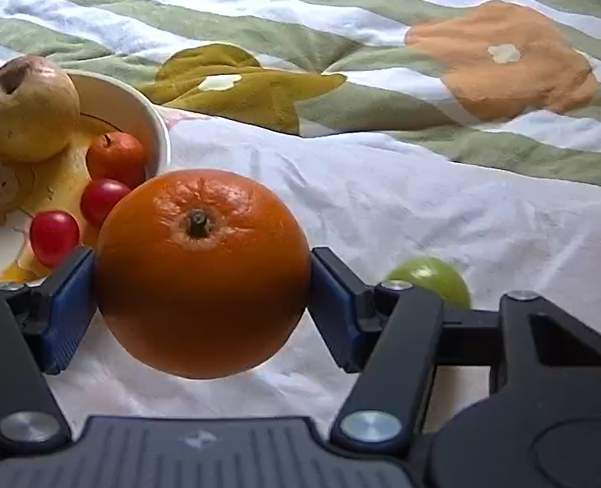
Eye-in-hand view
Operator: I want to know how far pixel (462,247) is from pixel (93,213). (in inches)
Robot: Roughly 8.8 inches
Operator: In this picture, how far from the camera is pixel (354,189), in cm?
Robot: Roughly 37.8 centimetres
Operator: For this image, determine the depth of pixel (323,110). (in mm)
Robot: Roughly 688 millimetres
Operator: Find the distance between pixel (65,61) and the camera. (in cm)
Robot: Roughly 76.9 centimetres
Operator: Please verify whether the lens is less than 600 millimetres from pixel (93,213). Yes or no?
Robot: Yes
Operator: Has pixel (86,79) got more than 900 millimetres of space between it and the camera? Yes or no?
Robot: No
